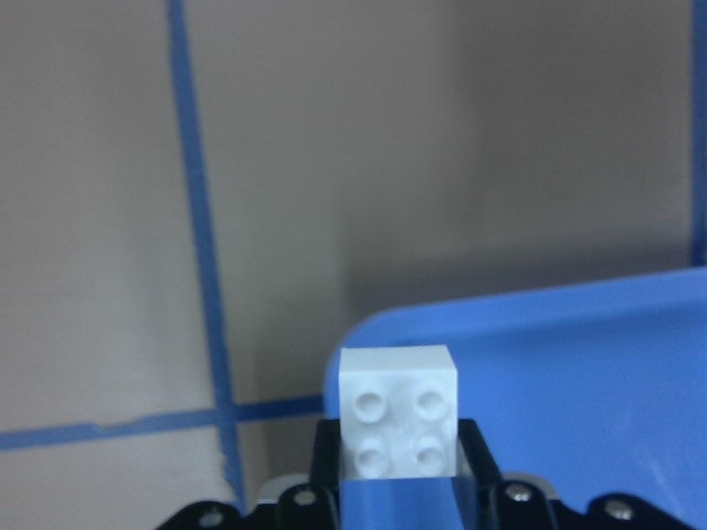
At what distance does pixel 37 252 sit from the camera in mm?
244

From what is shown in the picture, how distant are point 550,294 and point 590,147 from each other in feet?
0.260

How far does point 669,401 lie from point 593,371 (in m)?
0.044

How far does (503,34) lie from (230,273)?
171 millimetres

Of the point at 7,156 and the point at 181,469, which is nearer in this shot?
the point at 7,156

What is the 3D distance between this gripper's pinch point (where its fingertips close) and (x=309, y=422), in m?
0.107

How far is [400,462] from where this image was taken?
14.8 centimetres

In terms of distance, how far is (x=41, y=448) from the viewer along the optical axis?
0.841 ft

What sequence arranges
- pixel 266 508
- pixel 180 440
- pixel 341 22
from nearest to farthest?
pixel 266 508, pixel 341 22, pixel 180 440

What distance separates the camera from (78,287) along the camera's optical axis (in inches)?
9.73

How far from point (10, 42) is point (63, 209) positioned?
78 millimetres

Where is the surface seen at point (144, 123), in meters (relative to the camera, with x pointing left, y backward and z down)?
(0.099, -0.238, -0.067)

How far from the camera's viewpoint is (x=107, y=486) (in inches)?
10.23

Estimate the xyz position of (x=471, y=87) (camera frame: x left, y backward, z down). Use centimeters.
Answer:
(-5.4, -24.1, -8.4)

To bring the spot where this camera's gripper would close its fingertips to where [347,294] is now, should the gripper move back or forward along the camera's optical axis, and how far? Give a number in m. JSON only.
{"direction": "forward", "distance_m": 0.091}

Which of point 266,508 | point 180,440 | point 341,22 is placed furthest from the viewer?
point 180,440

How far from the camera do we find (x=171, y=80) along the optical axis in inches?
9.31

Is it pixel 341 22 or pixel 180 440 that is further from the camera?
pixel 180 440

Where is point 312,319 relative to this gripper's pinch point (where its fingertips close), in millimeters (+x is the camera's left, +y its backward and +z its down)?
(34, -92, -32)

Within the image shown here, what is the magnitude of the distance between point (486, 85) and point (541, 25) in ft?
0.121

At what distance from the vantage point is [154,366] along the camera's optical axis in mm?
253

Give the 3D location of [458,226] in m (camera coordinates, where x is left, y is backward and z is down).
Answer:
(-0.050, -0.248, -0.020)

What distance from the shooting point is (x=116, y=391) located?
254 millimetres

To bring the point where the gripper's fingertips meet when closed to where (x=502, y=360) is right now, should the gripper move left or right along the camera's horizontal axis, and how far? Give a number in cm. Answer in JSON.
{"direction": "right", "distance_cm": 6.0}

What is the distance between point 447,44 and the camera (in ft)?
0.781

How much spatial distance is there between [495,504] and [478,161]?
170mm
